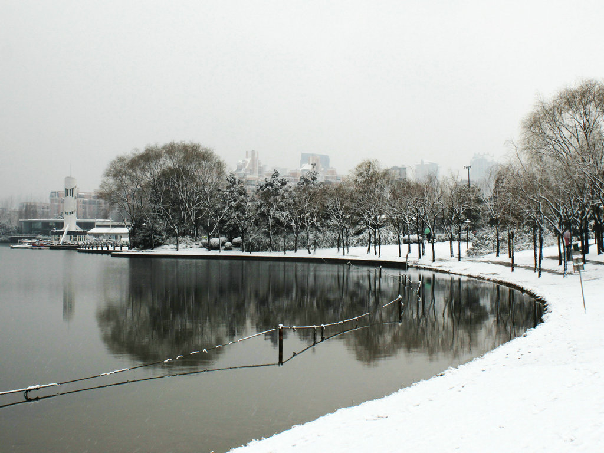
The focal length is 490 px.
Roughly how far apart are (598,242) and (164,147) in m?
56.4

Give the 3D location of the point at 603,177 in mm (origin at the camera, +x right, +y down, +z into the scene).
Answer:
(18761, -3069, 30344)

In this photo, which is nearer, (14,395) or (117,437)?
(117,437)

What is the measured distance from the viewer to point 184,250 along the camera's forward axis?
70438mm

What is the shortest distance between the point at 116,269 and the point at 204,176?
1121 inches

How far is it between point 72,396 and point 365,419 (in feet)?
22.5

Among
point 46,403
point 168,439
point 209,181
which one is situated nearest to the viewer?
point 168,439

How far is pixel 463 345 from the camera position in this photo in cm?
1502

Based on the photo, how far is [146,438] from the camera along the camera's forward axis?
8.70 metres

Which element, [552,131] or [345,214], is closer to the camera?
[552,131]

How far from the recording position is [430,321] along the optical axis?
63.0 feet

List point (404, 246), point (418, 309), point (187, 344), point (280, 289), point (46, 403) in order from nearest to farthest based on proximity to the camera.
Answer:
point (46, 403)
point (187, 344)
point (418, 309)
point (280, 289)
point (404, 246)

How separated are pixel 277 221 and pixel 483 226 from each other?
2714 centimetres

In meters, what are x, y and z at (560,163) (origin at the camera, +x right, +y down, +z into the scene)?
(20.02, -4.92, 37.78)

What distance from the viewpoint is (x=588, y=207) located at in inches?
1200

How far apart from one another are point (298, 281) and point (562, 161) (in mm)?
20576

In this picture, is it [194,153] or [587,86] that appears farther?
[194,153]

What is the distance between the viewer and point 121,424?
9383 mm

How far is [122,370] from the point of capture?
12.4m

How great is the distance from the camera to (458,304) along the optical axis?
2338cm

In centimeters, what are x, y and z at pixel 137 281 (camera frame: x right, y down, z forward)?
(-1199, 398, 3556)

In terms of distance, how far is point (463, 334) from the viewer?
54.4ft

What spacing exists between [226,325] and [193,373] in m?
6.22
